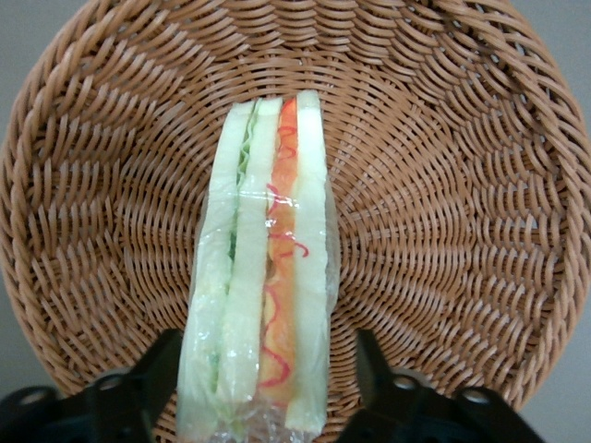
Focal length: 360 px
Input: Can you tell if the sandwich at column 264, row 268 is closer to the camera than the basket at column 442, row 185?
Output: yes
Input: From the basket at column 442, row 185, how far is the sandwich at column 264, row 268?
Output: 12.8 cm
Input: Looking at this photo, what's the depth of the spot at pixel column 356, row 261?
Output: 21.9 cm
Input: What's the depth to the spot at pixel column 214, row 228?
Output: 14.1 cm
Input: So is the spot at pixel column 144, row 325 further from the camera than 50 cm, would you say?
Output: no
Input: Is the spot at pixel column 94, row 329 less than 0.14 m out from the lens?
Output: no
